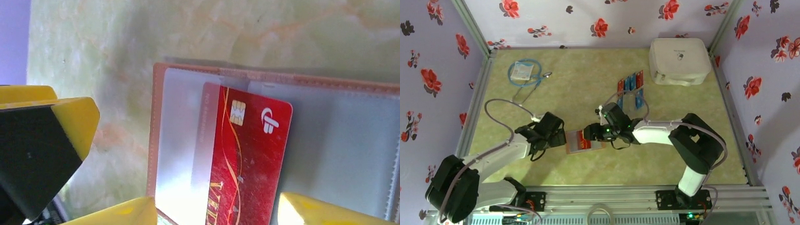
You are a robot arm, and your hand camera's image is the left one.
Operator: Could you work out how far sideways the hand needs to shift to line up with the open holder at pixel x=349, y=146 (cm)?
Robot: 5.0 centimeters to the right, roughly.
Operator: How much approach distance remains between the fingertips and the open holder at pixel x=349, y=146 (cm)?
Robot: 1.3 centimeters forward.
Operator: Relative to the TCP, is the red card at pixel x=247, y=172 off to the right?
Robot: yes
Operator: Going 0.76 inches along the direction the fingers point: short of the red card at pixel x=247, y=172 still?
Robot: yes
